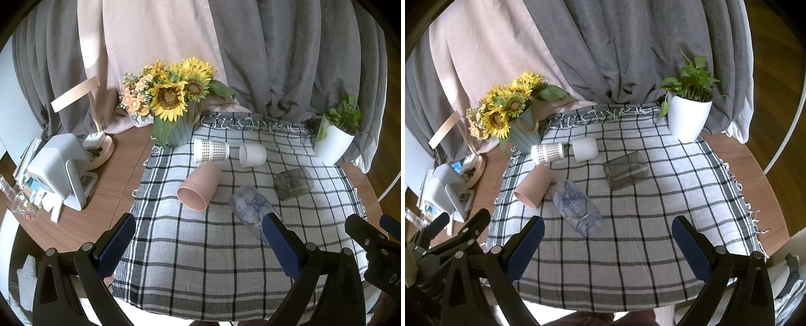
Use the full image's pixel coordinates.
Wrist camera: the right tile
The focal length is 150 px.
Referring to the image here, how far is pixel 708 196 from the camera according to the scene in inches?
12.51

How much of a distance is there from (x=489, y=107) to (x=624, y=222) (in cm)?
45.2

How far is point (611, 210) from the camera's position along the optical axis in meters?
0.340

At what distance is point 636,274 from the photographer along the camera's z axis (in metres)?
0.245

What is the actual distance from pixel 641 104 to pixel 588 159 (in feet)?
0.992

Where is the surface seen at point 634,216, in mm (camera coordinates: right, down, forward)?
(60, 96, 323)

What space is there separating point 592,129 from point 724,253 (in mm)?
534

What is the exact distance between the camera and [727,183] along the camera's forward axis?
0.325m

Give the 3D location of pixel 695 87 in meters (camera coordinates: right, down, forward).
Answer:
(0.251, -0.240, 0.339)

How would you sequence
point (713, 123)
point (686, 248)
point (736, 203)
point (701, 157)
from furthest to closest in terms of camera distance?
point (713, 123)
point (701, 157)
point (736, 203)
point (686, 248)

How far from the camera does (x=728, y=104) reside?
0.343 metres

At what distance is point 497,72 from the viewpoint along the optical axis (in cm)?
36.5

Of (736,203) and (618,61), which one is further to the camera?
(618,61)

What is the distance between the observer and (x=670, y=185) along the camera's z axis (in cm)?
35.7

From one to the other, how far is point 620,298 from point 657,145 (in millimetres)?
412

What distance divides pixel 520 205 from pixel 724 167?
0.585m

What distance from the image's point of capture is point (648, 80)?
0.433m

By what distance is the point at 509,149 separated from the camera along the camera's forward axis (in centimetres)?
56.9

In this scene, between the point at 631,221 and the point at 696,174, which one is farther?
the point at 696,174

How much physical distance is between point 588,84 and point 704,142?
44.0cm

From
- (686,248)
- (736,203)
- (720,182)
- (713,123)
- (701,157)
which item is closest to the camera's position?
(686,248)

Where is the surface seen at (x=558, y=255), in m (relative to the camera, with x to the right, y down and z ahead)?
(-0.105, 0.179, 0.286)

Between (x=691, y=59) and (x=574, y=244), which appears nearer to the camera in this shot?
(x=574, y=244)
